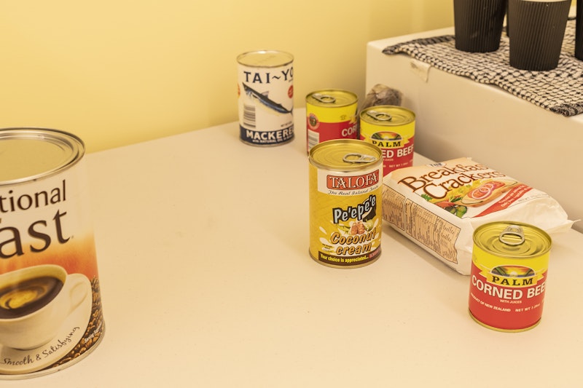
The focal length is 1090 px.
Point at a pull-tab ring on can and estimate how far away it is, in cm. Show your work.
Position in the image: (358, 158)
Endpoints: (342, 158), (377, 159)
Apparent span = sqrt((377 - 342)^2 + (159 - 158)^2) = 35 px
Real span ≈ 3.6 cm
Distance from the camera = focal length * real span / apparent span = 1090 * 3.6 / 35 = 112.1 cm
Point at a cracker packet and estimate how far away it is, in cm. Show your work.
Position in the image: (461, 207)
Endpoints: (382, 204), (563, 210)
Apparent span = sqrt((563 - 382)^2 + (210 - 204)^2) = 181 px
Real span ≈ 19.1 cm
Distance from the camera = focal length * real span / apparent span = 1090 * 19.1 / 181 = 115.0 cm
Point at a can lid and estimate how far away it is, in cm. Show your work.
Position in the image: (512, 239)
Endpoints: (474, 236), (551, 244)
Apparent span = sqrt((551 - 474)^2 + (244 - 236)^2) = 77 px
Real span ≈ 7.4 cm
Distance from the camera = focal length * real span / apparent span = 1090 * 7.4 / 77 = 104.8 cm
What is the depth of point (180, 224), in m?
1.23
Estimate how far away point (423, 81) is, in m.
1.40
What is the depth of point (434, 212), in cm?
113.4
